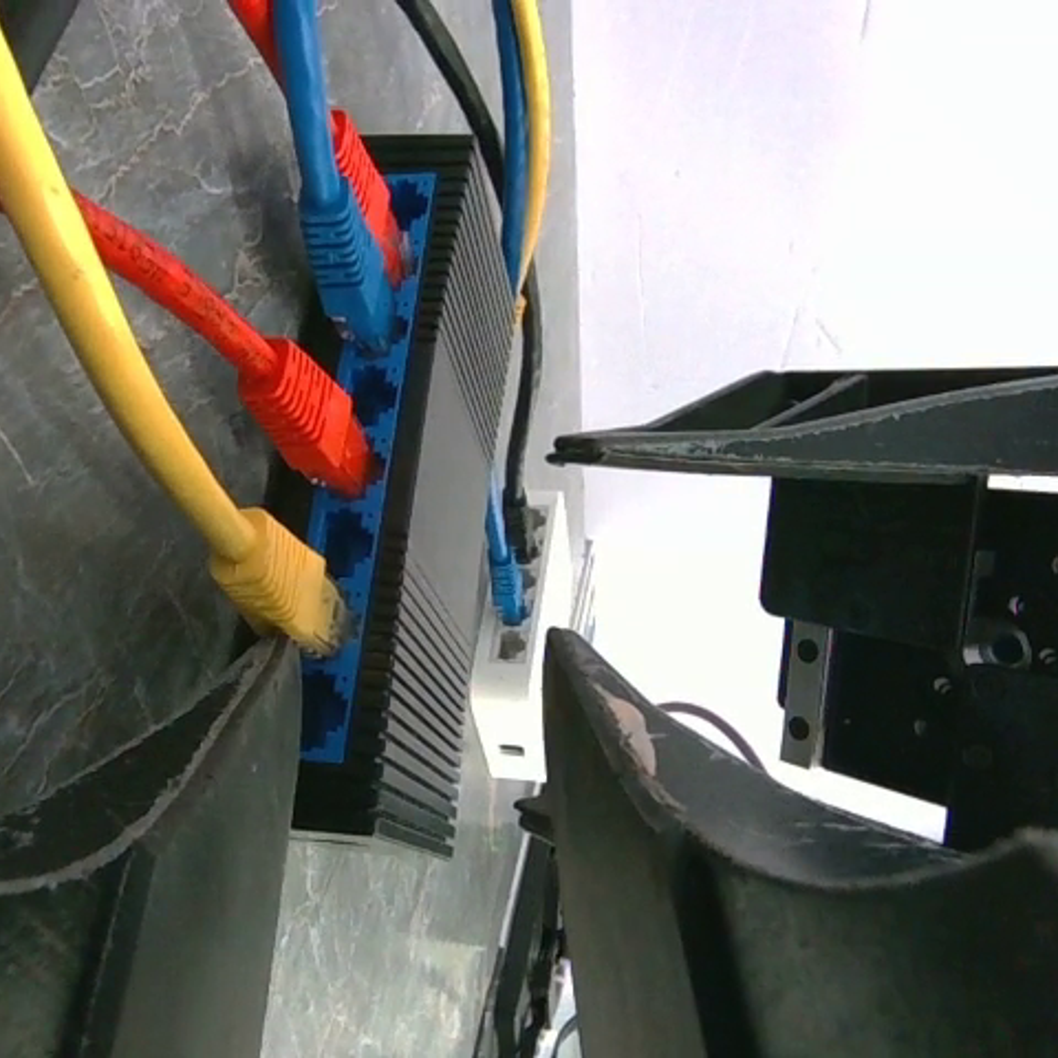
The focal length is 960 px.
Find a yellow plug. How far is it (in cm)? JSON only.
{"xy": [274, 583], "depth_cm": 13.5}
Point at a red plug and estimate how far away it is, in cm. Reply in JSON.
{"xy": [294, 397], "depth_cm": 14.9}
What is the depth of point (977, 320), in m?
0.596
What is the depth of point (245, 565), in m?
0.130
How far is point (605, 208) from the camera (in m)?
0.614
